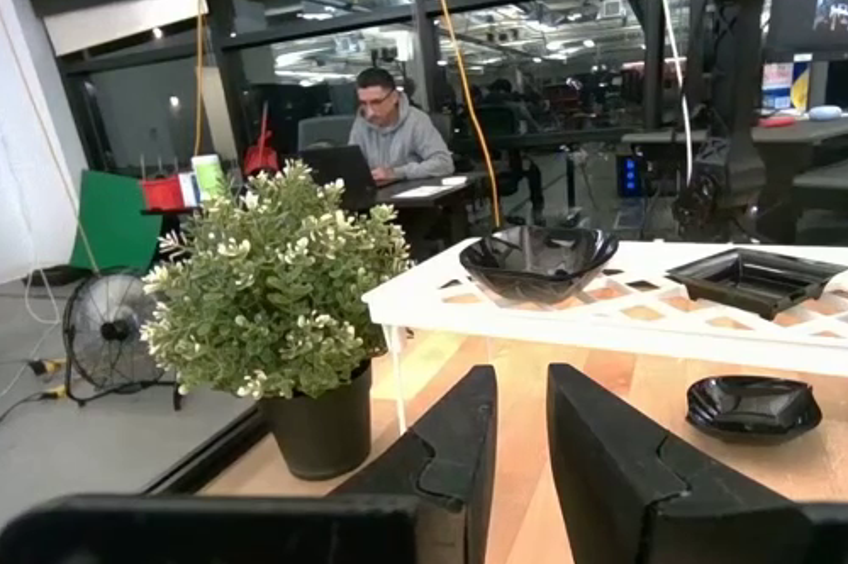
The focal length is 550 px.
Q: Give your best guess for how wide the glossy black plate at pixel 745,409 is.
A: 86 mm
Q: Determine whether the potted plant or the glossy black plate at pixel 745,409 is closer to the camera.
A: The potted plant
